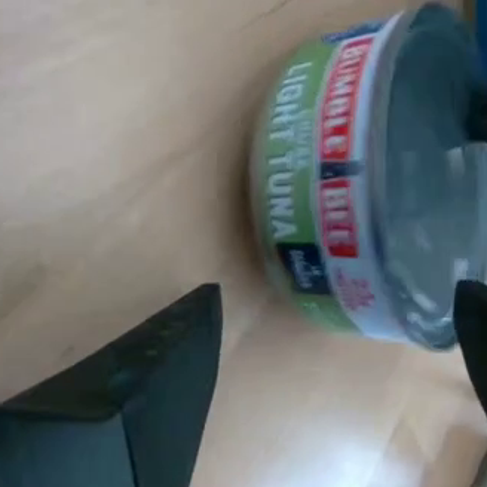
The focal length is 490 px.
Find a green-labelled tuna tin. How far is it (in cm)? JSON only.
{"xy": [374, 201], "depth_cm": 10.3}
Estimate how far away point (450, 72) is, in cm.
13.1
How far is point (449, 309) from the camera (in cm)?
12.9
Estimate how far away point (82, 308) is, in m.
0.099
